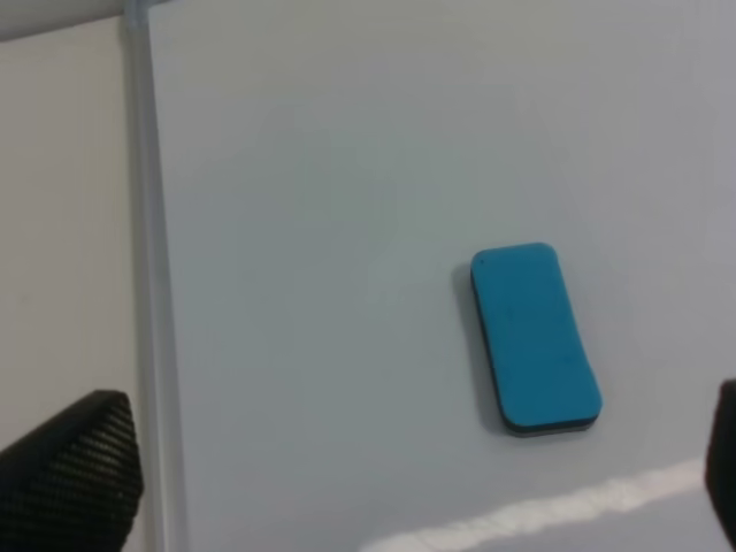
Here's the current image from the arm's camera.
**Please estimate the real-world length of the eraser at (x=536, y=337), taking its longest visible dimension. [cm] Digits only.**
11.0

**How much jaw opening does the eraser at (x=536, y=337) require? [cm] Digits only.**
5.2

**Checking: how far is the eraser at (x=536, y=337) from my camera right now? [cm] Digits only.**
38.9

